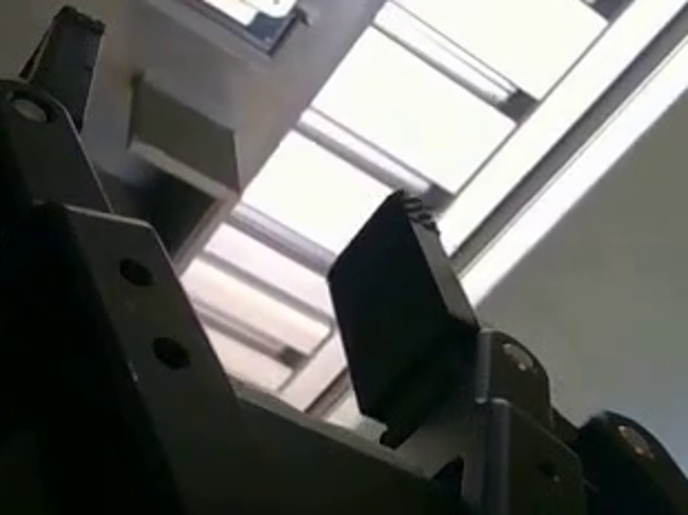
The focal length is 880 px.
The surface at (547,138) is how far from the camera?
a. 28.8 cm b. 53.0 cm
a

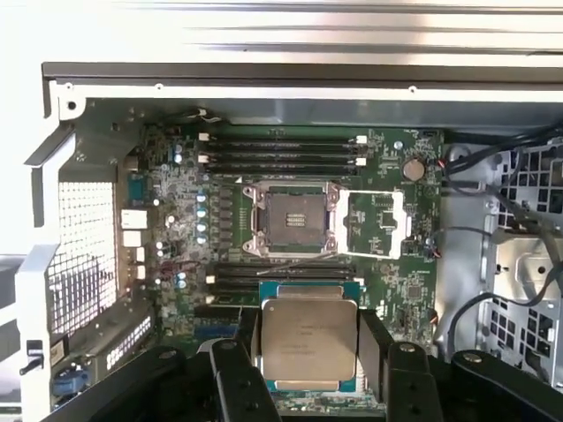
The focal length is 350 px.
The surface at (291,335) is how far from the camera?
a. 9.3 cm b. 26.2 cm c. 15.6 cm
c

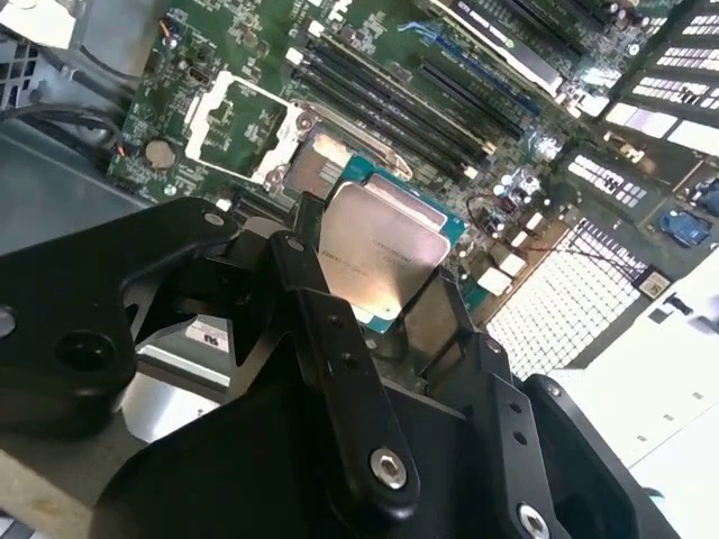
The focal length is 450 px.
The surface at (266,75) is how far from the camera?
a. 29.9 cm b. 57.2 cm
a

